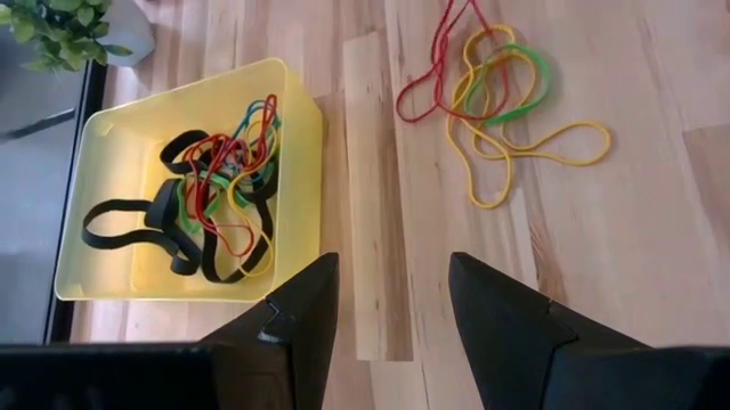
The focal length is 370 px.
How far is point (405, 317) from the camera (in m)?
0.262
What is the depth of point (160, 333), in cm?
35.7
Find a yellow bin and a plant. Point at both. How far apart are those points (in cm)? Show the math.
Yellow bin: pixel (130, 130), depth ≈ 39.7 cm
Plant: pixel (62, 23), depth ≈ 37.2 cm
Gap across the image ≈ 11.7 cm
Depth gap = 39.7 − 37.2 = 2.5 cm
Distance = √(gap across the image² + depth gap²) = √(11.7² + 2.5²) = 12.0 cm
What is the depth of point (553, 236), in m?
0.235
